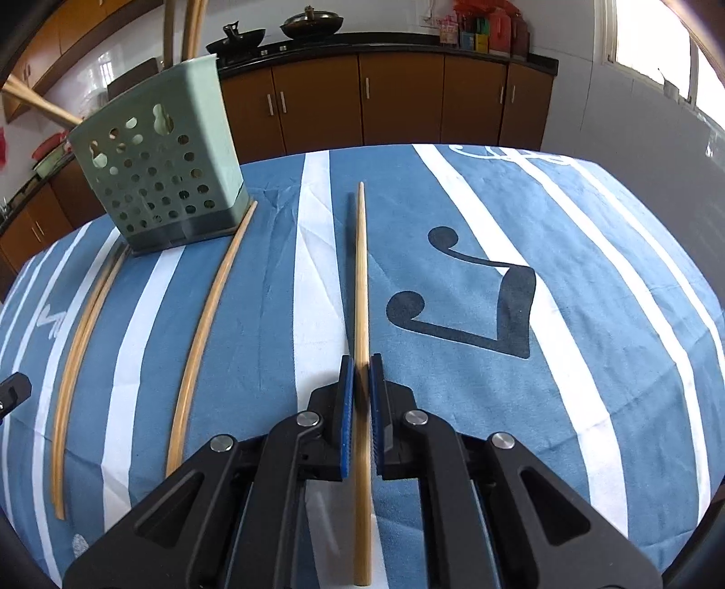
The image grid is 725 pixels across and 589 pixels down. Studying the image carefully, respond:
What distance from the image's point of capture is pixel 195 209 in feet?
0.60

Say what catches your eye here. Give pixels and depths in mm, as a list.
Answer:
- single wooden chopstick [361, 271]: 167 mm

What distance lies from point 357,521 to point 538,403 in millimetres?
100

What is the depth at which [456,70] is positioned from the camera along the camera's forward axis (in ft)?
3.18

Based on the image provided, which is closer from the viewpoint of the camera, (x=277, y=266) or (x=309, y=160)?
(x=277, y=266)

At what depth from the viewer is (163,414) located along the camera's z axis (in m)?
0.11

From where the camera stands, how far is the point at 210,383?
12.6cm

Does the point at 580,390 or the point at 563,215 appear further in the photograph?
the point at 563,215

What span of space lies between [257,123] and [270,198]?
1.12 m

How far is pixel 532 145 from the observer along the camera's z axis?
133.3cm

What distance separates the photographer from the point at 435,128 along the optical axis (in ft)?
3.99

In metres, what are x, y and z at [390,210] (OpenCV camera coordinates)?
(0.022, -0.067, 0.215)

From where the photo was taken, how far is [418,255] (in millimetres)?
180

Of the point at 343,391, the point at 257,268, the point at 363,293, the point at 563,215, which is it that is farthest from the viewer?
the point at 563,215

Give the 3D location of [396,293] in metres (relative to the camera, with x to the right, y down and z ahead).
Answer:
(0.019, 0.000, 0.159)

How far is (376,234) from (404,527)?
0.18 m

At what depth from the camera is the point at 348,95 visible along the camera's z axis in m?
1.03

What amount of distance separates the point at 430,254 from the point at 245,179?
0.706 ft
